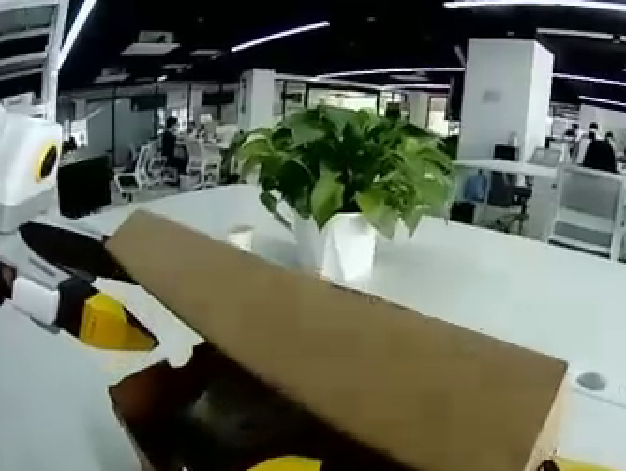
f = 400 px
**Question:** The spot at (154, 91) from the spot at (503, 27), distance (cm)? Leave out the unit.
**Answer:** 548

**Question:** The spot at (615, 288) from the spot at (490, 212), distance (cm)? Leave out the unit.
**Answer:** 323

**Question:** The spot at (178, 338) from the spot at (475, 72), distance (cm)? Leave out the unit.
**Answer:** 496

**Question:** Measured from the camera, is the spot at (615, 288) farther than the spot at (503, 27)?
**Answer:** no

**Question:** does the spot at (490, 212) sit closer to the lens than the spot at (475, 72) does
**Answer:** yes

